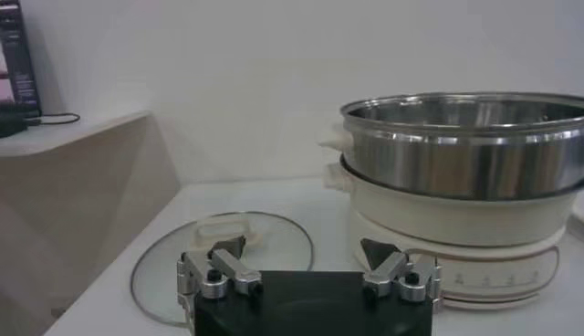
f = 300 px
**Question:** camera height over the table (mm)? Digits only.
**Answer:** 304

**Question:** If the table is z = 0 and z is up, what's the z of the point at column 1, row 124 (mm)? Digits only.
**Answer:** 235

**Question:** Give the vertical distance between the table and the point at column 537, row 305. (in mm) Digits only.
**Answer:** 0

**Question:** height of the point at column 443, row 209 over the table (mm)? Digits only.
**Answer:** 138

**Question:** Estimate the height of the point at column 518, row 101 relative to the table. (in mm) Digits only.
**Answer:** 211

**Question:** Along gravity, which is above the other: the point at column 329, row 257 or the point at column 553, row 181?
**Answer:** point at column 553, row 181

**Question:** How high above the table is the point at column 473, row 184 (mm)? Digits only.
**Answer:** 169

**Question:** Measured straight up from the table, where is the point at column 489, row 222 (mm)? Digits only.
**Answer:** 125

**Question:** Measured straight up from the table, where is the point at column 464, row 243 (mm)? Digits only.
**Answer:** 97

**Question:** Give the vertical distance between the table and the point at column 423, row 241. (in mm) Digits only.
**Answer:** 88

